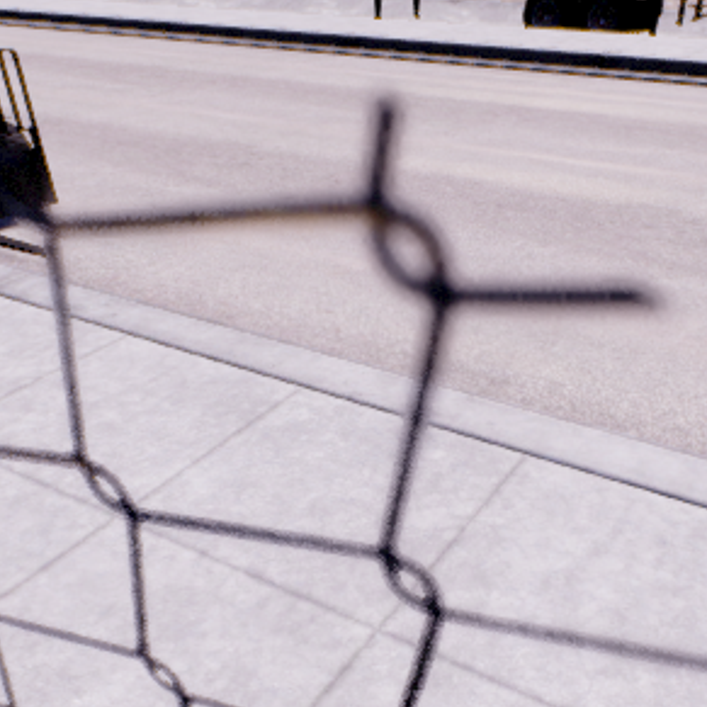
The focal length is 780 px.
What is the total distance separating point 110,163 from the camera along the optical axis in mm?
9405

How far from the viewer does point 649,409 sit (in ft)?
13.9

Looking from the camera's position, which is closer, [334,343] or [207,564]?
[207,564]

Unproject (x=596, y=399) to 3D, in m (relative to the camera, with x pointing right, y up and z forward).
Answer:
(1.39, -0.29, 4.36)

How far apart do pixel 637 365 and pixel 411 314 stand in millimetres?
1581

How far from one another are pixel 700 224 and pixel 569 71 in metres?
7.79

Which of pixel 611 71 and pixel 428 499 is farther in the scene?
pixel 611 71

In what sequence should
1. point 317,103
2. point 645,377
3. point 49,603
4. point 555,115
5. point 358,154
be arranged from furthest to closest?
1. point 317,103
2. point 555,115
3. point 358,154
4. point 645,377
5. point 49,603

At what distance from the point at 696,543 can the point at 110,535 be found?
2.29 metres

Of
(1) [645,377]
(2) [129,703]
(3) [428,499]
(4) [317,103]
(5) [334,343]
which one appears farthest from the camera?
(4) [317,103]

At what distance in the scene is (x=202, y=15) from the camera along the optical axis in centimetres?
2029

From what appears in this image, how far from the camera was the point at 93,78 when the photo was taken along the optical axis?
14.4 meters

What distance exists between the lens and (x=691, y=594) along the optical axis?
8.46 feet

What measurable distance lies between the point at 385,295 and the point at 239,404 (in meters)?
2.15

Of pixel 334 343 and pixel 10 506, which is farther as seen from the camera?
pixel 334 343

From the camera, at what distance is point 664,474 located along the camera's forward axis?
3.20m

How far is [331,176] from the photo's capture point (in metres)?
8.73

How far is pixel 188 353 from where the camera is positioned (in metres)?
4.49

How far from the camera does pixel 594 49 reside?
14544 millimetres

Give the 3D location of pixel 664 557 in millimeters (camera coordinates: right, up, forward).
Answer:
(1177, -774, 2762)

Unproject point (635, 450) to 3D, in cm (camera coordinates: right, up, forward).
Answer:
(126, -45, 337)

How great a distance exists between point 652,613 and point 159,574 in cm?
179

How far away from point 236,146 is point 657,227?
5.15 metres
